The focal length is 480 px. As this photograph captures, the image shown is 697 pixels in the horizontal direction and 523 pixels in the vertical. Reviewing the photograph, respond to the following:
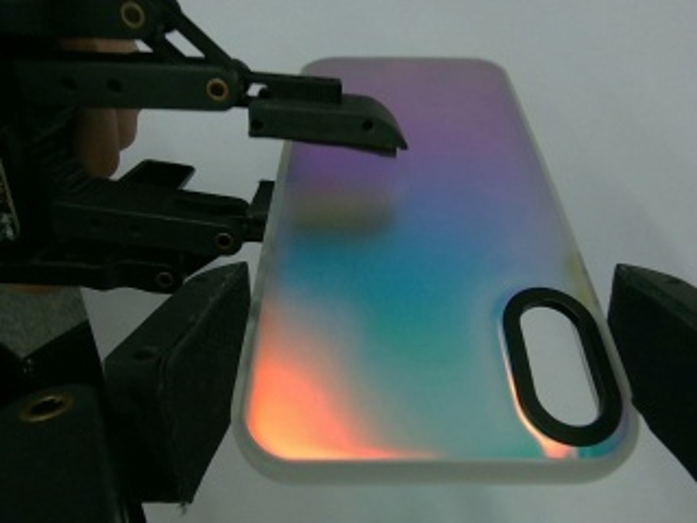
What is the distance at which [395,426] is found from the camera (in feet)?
0.241

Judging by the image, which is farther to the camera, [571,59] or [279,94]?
[571,59]

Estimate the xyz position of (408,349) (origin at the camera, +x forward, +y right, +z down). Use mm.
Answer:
(80, 10, 15)

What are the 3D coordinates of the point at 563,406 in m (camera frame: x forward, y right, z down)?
(0.240, 0.113, 0.076)

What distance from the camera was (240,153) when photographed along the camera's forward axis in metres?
0.337

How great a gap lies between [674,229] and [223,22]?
364 millimetres

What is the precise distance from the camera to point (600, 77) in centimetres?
31.3

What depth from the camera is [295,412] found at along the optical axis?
0.253 feet

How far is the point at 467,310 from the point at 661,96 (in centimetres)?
31.1

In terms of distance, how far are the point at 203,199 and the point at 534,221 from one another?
0.312ft

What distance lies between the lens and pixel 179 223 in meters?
0.138

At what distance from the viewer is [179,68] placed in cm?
11.8

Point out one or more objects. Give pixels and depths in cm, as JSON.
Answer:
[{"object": "white counter", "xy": [689, 110], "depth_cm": 29.3}, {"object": "phone case", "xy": [417, 262], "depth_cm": 8.9}]

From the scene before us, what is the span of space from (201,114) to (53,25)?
251 mm

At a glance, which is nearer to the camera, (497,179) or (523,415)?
(523,415)

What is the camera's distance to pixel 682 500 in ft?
0.707

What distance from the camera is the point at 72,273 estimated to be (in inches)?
5.63

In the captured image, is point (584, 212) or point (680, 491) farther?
point (584, 212)
